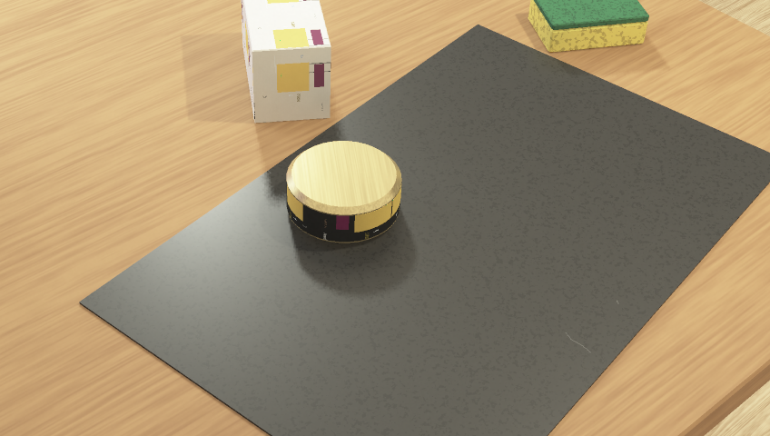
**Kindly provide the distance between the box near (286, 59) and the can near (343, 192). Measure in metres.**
0.143

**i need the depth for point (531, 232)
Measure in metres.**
0.882

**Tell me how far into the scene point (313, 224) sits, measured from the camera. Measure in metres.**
0.854

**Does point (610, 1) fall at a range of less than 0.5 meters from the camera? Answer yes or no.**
no

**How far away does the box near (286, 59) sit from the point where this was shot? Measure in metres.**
0.936

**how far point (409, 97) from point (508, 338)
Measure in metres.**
0.282

